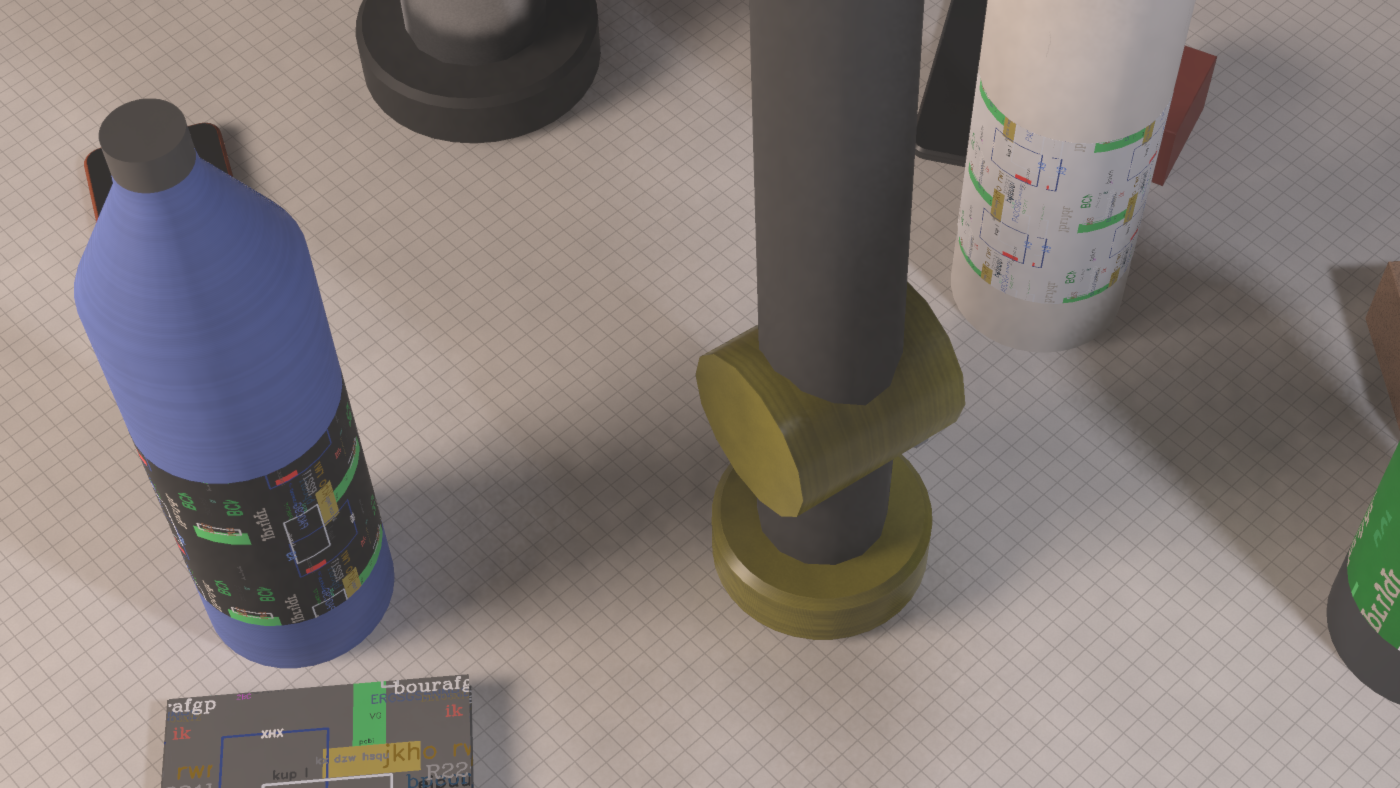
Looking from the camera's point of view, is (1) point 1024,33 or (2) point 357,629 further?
(2) point 357,629

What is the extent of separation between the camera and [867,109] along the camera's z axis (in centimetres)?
69.1

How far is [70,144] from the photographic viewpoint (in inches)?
44.17

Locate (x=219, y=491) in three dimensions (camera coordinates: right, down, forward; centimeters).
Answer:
(-19.0, 3.9, 81.1)

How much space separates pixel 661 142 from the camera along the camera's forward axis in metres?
1.116

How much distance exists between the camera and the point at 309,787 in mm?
885

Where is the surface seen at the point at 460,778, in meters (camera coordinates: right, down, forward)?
(-0.104, 0.167, 0.886)

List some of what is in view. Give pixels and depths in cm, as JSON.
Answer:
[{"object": "bottle", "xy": [233, 395], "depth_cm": 76.3}]

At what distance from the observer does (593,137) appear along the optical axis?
1.119 m

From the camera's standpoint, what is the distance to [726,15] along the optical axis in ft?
3.844

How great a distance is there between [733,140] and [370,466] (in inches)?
10.89

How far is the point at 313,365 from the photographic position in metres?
0.790

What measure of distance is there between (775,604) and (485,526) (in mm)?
152

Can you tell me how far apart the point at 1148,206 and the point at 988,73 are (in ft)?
0.682

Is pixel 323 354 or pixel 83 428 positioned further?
pixel 83 428

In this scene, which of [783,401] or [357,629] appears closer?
[783,401]

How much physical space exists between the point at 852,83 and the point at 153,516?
0.464 m

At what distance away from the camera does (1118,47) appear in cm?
85.5
